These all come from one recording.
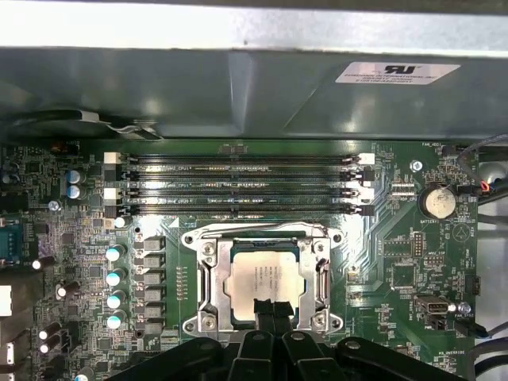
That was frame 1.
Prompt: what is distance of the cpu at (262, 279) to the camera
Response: approx. 19.4 centimeters

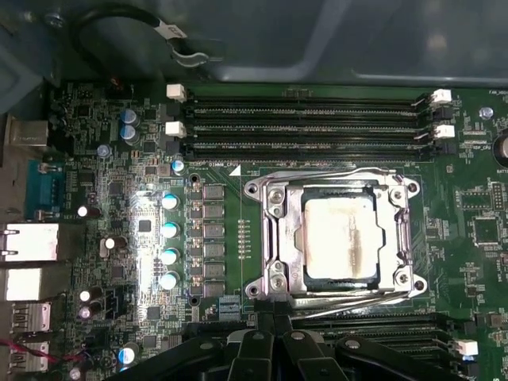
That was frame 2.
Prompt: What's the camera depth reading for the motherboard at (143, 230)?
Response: approx. 17.2 centimeters

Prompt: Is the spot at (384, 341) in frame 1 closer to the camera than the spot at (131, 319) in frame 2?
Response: no

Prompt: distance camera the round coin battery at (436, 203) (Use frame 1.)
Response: approx. 20.1 centimeters

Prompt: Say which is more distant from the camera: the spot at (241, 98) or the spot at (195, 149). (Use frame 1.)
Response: the spot at (195, 149)

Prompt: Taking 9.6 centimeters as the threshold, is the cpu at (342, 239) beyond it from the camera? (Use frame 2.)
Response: yes

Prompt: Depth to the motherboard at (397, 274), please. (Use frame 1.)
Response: approx. 20.8 centimeters

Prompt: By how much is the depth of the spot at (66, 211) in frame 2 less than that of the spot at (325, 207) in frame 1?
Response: 3.1 centimeters

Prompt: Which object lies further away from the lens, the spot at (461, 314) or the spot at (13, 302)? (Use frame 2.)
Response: the spot at (461, 314)

